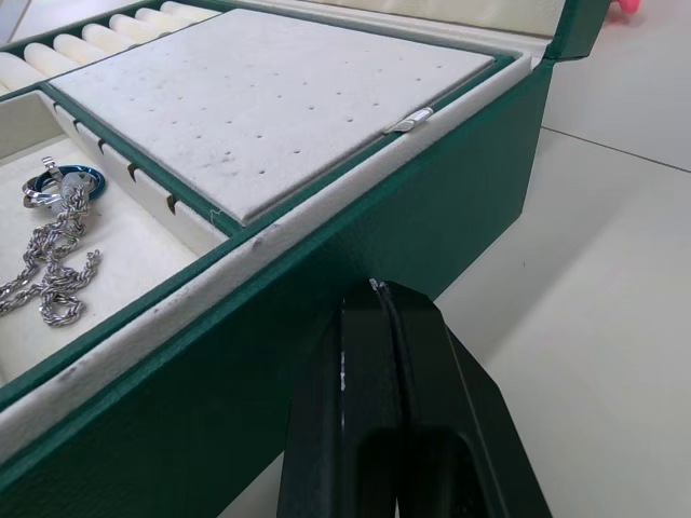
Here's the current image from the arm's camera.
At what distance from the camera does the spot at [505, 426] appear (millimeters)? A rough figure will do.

60mm

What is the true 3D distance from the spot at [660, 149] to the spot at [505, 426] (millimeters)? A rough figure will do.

182mm

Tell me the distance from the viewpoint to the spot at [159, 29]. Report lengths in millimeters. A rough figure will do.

198mm

